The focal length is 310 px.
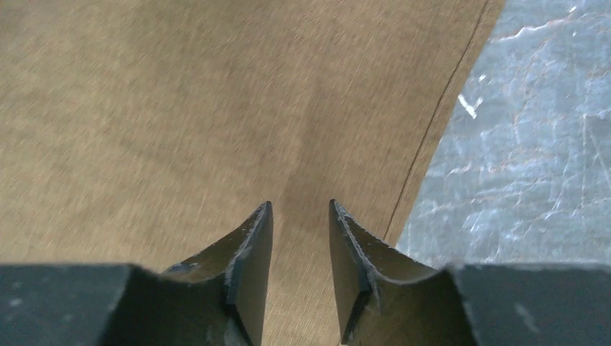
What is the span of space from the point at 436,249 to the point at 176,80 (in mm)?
187

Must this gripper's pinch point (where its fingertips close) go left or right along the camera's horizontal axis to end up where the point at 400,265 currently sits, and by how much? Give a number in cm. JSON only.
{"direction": "right", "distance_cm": 2.5}

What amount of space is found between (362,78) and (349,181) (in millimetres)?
61

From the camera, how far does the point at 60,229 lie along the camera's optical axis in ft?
0.57

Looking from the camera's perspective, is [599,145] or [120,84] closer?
[120,84]

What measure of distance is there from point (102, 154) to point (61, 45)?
6.0 centimetres

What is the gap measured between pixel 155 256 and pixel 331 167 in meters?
0.12

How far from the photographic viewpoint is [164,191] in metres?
0.18

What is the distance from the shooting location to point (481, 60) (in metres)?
0.19

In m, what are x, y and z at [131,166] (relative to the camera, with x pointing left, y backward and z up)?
(0.097, -0.174, 0.005)

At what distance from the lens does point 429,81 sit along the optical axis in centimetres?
18.5

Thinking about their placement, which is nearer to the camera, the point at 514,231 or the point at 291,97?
the point at 291,97

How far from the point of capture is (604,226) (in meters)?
0.21

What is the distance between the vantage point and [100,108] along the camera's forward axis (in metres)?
0.17

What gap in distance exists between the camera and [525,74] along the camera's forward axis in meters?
0.19

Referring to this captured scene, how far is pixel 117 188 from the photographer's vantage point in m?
0.17

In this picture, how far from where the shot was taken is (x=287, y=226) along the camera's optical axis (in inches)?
7.40

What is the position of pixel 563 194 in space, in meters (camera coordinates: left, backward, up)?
(-0.172, -0.204, -0.013)

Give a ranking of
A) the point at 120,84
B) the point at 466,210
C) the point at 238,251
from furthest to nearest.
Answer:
the point at 466,210 → the point at 120,84 → the point at 238,251

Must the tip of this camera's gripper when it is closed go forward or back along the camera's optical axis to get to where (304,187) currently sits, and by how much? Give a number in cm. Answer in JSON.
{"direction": "forward", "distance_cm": 3.6}

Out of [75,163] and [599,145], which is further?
[599,145]

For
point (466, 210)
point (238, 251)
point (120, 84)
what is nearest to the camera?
point (238, 251)

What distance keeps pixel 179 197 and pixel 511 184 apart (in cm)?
20.7

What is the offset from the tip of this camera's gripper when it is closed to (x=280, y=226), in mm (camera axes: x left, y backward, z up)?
(12, -38, -15)

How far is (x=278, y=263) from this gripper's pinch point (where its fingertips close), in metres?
0.06

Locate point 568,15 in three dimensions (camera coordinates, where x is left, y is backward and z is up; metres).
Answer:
(-0.161, -0.188, 0.097)

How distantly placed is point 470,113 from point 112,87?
0.682ft
